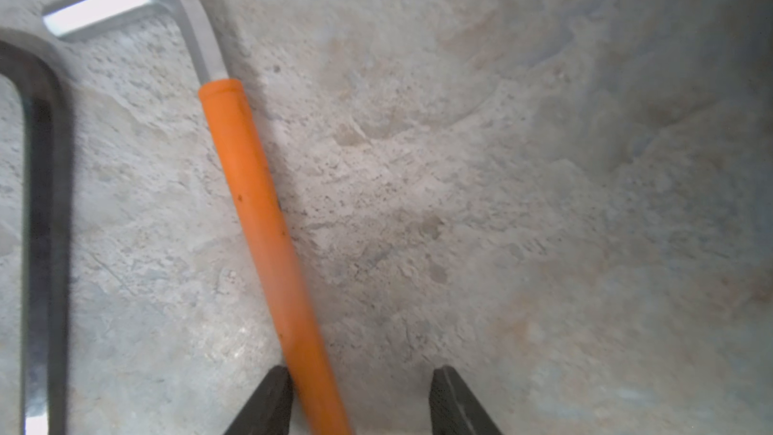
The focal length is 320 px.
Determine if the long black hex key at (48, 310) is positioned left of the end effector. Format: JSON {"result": true}
